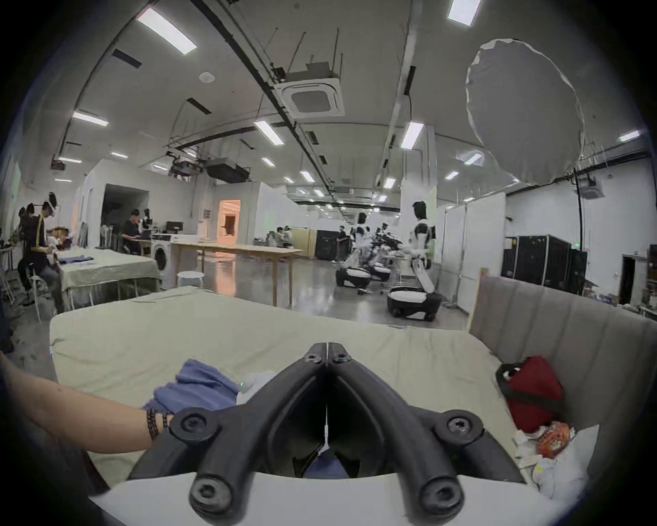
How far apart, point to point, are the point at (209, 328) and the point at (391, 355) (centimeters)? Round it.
~77 cm.

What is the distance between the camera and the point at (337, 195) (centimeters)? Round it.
~849 cm.

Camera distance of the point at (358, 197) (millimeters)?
~8337 mm.

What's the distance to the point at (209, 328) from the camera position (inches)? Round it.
~28 in.

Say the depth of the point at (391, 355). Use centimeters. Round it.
~69 cm.

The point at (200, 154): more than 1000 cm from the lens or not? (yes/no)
No.

